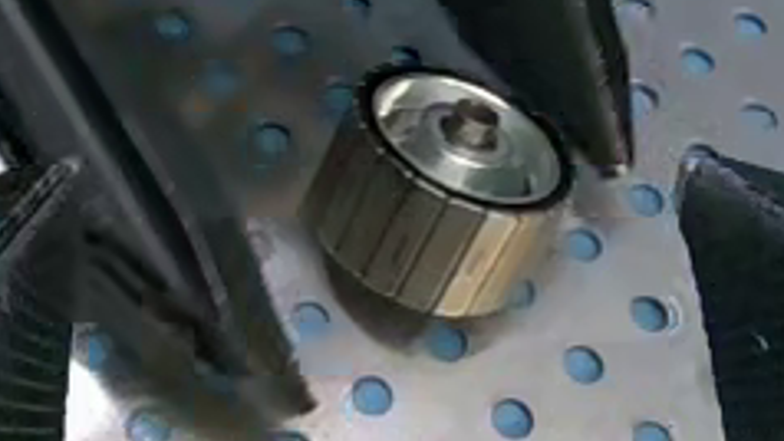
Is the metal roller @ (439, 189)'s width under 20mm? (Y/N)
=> N.
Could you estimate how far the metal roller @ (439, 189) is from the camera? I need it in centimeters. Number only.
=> 17.5
